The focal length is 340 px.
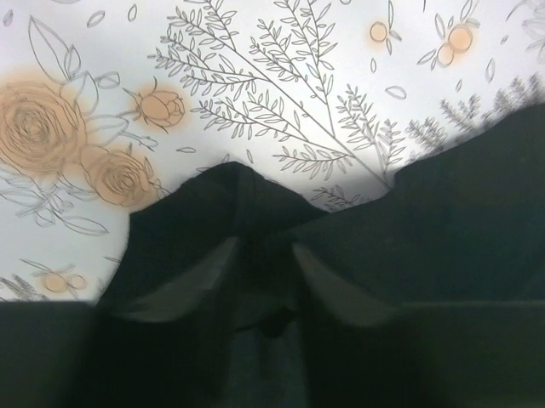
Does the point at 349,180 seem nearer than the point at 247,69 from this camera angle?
No

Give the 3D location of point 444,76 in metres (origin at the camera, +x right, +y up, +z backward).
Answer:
(0.089, 0.065, -0.164)

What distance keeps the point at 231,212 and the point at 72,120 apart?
8.2 cm

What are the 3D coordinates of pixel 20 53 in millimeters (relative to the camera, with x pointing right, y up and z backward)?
(-102, 64, -137)

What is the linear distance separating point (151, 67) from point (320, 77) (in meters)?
0.077

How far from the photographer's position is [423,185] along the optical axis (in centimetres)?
17.2

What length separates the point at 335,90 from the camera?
159 mm

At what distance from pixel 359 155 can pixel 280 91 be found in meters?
0.052

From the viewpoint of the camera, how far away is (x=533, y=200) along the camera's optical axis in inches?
6.68

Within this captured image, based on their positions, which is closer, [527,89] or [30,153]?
[30,153]

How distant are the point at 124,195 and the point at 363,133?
12.2 centimetres

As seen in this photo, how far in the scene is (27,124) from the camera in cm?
14.6

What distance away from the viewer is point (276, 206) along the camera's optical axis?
0.521 ft

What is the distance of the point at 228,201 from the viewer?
0.529 ft

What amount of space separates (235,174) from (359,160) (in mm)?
65

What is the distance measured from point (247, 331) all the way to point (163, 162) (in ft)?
0.311

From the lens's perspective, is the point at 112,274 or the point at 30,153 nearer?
the point at 30,153

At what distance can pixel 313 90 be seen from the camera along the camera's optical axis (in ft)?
0.519

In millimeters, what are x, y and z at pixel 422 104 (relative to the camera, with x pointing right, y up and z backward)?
(79, 52, -167)

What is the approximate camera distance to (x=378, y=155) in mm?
173

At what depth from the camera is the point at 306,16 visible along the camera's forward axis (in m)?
0.148
